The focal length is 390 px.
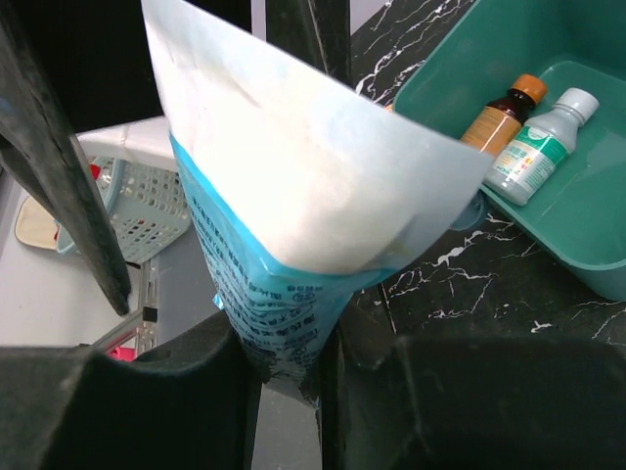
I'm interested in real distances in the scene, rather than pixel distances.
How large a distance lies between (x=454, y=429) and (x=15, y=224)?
8.340ft

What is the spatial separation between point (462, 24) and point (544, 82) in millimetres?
118

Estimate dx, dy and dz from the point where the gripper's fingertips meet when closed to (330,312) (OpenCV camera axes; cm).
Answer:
(1.1, -0.1, -6.9)

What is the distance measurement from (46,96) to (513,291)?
0.353 m

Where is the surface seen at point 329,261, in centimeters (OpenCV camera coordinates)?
(0.2, 0.4, 6.1)

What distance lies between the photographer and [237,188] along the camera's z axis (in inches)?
2.58

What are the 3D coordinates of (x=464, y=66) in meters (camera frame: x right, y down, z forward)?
(0.133, -0.152, 0.337)

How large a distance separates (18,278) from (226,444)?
7.885 ft

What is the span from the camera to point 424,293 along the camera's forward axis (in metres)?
0.392

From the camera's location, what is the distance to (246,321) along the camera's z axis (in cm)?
8.1

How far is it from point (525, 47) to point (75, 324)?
7.699 ft

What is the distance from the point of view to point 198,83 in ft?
0.206

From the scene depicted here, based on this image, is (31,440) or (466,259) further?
(466,259)

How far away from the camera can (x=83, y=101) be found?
5.00 inches

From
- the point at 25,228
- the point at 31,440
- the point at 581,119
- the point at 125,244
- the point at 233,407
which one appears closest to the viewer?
the point at 31,440

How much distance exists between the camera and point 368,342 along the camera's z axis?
8.0cm

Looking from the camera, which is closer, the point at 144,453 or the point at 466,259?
the point at 144,453

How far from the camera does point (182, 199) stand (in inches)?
29.88

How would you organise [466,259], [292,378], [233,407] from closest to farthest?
[233,407] < [292,378] < [466,259]

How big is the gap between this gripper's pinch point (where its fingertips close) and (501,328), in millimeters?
260

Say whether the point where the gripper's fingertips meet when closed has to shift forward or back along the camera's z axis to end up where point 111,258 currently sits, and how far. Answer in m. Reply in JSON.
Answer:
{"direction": "back", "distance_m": 0.059}

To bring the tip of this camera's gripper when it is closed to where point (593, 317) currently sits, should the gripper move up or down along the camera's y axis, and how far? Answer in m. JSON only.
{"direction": "down", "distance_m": 0.044}

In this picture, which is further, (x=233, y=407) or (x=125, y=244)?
(x=125, y=244)

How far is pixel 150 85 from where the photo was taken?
0.135 m

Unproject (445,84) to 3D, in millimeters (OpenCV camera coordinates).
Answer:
(118, -137, 342)

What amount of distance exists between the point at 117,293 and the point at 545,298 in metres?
0.332

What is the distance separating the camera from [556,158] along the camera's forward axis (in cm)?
31.4
